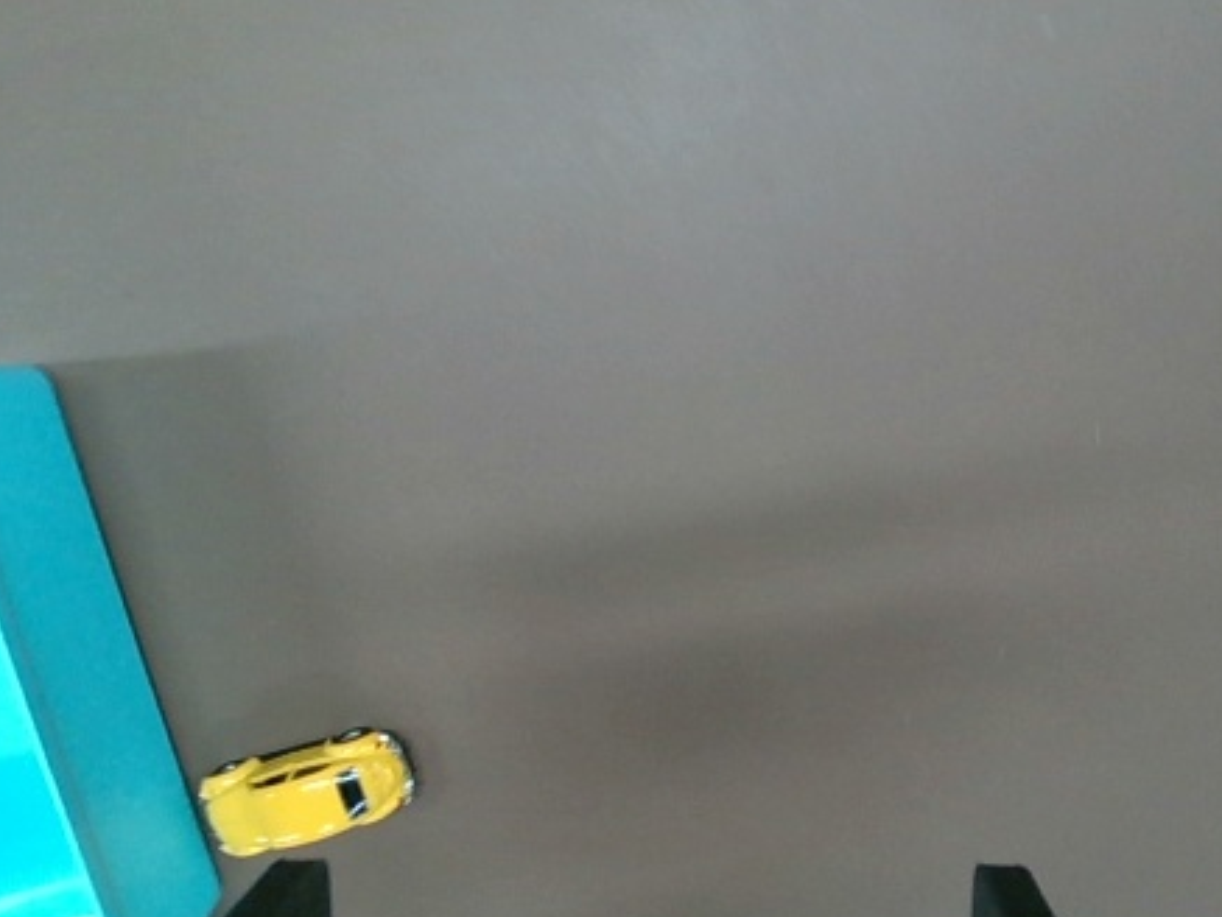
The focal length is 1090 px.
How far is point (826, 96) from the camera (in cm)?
50.8
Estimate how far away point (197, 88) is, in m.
0.509
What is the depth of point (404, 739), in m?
0.574
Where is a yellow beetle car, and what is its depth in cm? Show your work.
Position in the image: (303, 795)
Edges: (208, 818), (413, 764)
Span in pixels = sqrt((413 - 208)**2 + (818 - 764)**2) = 212 px
Actual span ~ 11.1 cm
Depth = focal length * actual span / span in pixels = 1090 * 11.1 / 212 = 57.1 cm
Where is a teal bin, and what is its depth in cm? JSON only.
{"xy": [18, 865], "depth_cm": 58.7}
